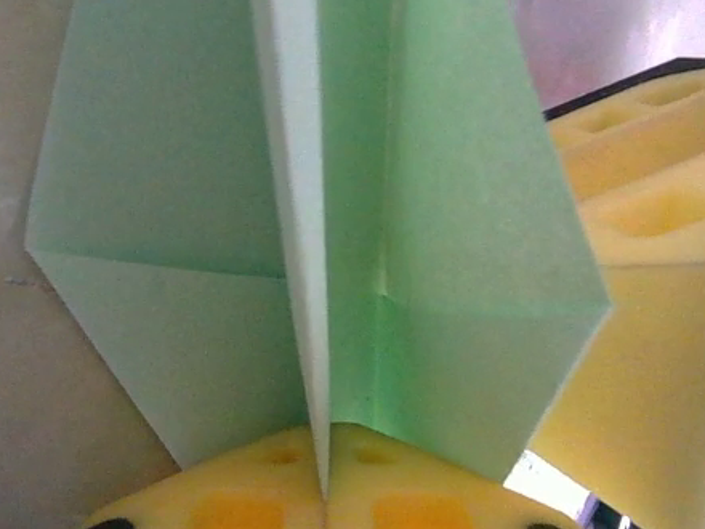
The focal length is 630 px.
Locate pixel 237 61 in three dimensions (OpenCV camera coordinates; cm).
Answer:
(-1.2, -2.1, 6.4)

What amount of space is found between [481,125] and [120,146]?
3.7cm

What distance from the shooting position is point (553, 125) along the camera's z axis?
0.10 meters

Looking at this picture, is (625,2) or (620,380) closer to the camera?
(620,380)

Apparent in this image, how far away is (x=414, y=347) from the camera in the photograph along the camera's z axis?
0.272 ft

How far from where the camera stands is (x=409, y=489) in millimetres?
73

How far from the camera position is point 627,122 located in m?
0.09

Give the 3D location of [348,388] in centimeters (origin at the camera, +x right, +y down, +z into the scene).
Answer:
(-0.1, 1.8, 9.3)

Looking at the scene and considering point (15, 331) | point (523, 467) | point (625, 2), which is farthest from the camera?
point (523, 467)

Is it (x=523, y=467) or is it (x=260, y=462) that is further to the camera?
(x=523, y=467)

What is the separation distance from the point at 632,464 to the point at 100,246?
0.197 feet

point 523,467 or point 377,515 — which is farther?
point 523,467

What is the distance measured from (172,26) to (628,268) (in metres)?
0.05

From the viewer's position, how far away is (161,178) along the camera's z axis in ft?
0.21

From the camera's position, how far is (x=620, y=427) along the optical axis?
0.07m

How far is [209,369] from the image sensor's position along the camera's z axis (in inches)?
2.97

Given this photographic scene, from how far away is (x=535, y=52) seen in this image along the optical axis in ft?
0.42

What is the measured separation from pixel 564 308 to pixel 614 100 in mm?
56

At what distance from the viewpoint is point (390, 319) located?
88 mm

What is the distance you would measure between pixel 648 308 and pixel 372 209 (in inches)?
1.41

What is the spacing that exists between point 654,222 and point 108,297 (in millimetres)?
60

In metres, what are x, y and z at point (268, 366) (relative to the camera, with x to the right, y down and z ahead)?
(-0.011, 0.013, 0.079)

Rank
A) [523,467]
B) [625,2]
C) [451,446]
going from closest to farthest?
[451,446] < [625,2] < [523,467]
